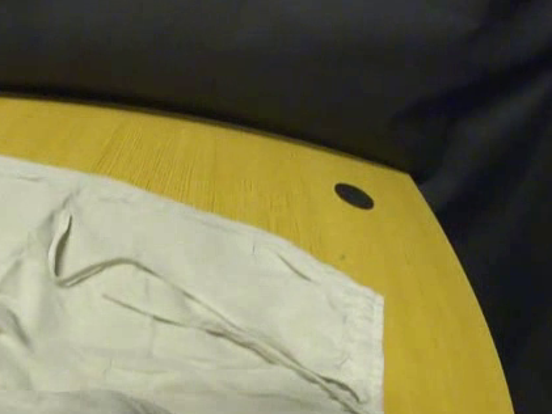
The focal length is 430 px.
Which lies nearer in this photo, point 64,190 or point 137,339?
point 137,339

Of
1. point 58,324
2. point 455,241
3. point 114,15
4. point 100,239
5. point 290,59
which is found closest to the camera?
point 58,324

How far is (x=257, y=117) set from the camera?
1.810 feet

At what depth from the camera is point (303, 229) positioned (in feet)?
1.328

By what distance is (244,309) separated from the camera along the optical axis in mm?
274

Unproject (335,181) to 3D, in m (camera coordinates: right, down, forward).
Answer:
(0.075, -0.037, 0.523)

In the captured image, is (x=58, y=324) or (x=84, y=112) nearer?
(x=58, y=324)

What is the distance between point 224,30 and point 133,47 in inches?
4.40

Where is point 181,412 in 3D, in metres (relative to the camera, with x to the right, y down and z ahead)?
(-0.044, 0.119, 0.188)

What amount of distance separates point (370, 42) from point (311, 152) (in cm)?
19.4

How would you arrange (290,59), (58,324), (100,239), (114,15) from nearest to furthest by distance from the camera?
1. (58,324)
2. (100,239)
3. (114,15)
4. (290,59)

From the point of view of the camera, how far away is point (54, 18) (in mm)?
407

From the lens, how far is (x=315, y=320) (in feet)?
0.988

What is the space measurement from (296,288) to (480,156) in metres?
0.461

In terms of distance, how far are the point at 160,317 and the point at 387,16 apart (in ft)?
1.590

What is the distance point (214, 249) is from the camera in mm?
315

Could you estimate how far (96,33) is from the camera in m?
0.434

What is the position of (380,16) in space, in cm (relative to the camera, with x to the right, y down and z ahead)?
(15.4, -27.5, 47.3)

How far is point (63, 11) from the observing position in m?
0.404

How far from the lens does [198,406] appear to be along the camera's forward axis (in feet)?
0.645

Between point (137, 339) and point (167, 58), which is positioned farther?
point (167, 58)

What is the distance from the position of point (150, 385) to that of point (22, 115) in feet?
1.324

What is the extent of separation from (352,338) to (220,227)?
145mm
